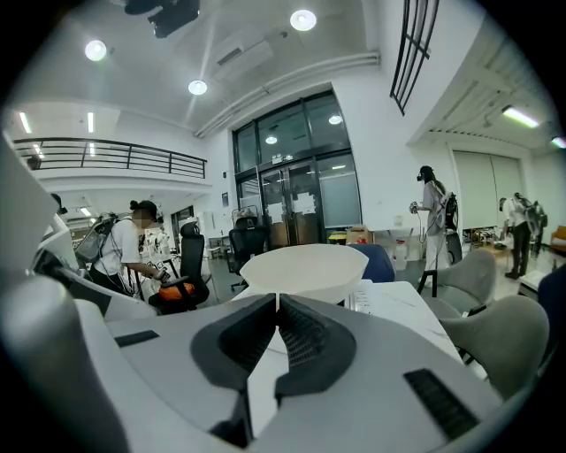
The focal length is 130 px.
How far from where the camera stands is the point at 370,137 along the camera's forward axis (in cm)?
211.6

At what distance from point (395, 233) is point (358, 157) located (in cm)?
163.3

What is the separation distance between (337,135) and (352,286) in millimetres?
3592

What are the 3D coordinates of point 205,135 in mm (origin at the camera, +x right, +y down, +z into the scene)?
(-2716, -3392, 3889)

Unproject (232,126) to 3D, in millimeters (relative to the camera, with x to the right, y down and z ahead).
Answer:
(-1585, -3384, 3600)

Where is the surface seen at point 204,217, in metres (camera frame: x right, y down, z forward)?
(-2.505, -0.397, 4.066)

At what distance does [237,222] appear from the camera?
1589 millimetres

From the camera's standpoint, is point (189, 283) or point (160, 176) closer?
point (189, 283)

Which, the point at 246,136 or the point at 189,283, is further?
the point at 246,136

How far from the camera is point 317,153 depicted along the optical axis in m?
2.834

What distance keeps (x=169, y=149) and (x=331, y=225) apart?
16.640ft

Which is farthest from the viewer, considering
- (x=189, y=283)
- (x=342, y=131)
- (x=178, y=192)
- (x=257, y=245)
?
(x=178, y=192)

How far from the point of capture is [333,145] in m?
2.648

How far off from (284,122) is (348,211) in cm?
300.7

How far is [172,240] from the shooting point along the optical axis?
562.7 cm

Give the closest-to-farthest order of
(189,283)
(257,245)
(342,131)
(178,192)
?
(189,283) → (257,245) → (342,131) → (178,192)

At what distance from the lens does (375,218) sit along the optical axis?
7.643ft

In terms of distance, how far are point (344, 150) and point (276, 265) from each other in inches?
127.91

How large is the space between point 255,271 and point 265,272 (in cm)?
3.2

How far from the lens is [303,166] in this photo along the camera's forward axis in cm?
306.4

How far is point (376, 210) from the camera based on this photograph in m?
2.302

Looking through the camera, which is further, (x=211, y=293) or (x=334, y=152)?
(x=334, y=152)

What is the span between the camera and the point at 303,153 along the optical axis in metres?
2.985
